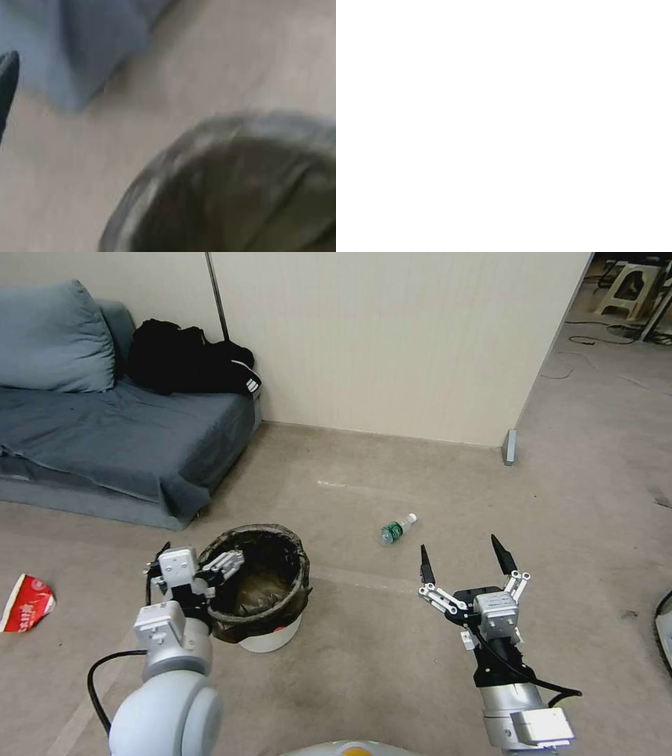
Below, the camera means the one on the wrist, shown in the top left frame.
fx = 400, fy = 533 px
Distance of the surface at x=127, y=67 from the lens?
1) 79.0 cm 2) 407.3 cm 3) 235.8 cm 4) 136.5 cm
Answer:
1
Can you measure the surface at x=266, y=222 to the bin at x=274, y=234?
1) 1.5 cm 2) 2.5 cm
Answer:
1
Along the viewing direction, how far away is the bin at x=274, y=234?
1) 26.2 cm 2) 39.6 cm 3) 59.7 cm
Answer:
2
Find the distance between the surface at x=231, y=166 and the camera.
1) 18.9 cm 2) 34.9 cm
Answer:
2
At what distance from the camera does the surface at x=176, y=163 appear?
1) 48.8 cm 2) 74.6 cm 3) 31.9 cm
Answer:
3
